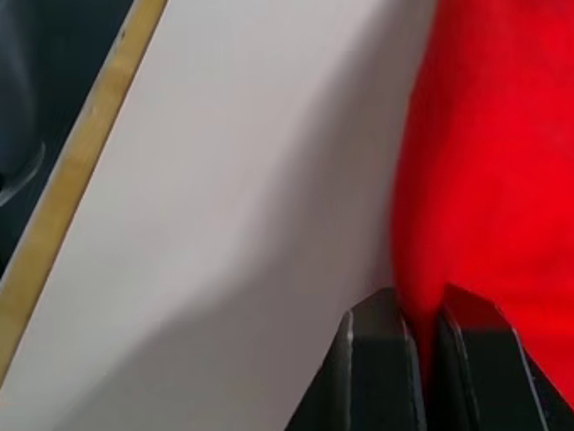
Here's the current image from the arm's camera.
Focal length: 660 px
[INFO] the spot at pixel (532, 212) camera range (cm): 12
[INFO] the spot at pixel (162, 4) camera range (cm): 13
[INFO] the spot at pixel (53, 191) camera range (cm): 11
[INFO] the spot at pixel (90, 420) camera range (cm): 10
[INFO] the spot at pixel (215, 316) camera range (cm): 11
[INFO] the spot at pixel (113, 357) camera range (cm): 10
